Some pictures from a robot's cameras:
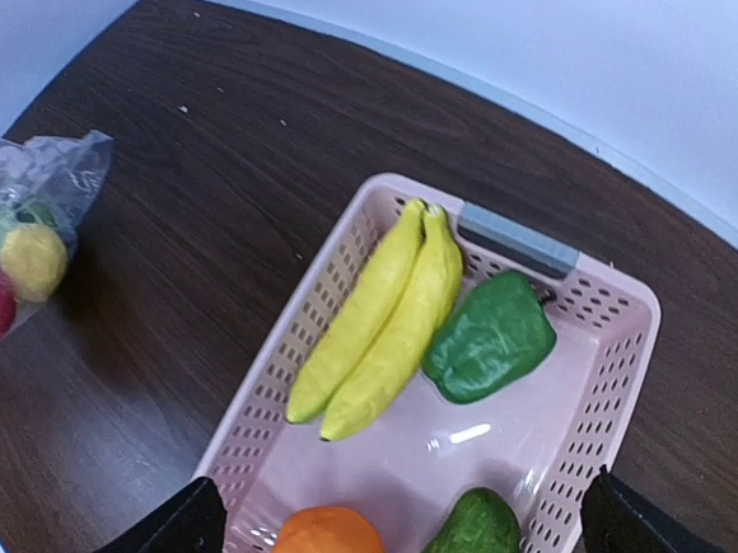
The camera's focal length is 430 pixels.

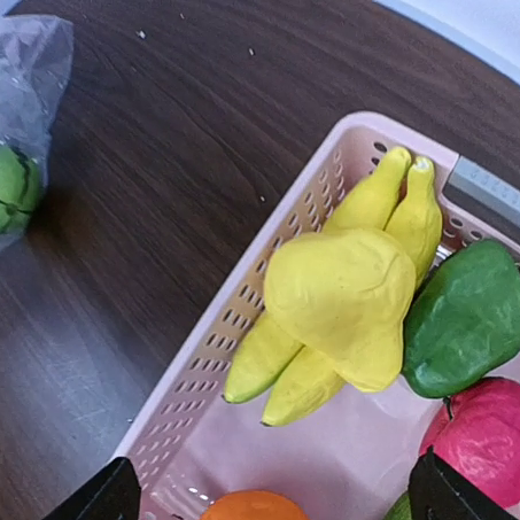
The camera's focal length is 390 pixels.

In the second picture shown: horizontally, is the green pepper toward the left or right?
right
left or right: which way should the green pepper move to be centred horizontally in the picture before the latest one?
left
